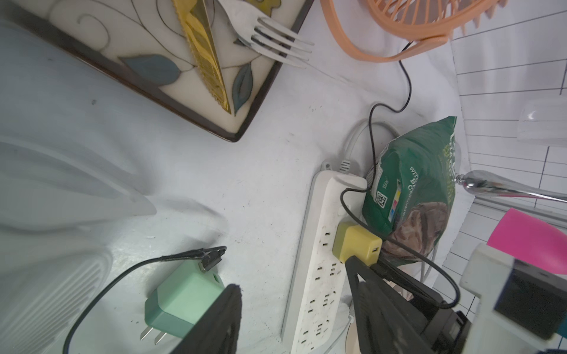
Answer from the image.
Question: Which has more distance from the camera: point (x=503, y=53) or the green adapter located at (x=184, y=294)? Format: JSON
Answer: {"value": "point (x=503, y=53)"}

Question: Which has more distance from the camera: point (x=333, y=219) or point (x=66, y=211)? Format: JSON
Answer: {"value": "point (x=333, y=219)"}

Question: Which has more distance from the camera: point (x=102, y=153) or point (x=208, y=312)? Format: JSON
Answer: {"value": "point (x=102, y=153)"}

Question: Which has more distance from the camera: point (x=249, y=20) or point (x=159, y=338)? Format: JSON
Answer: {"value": "point (x=159, y=338)"}

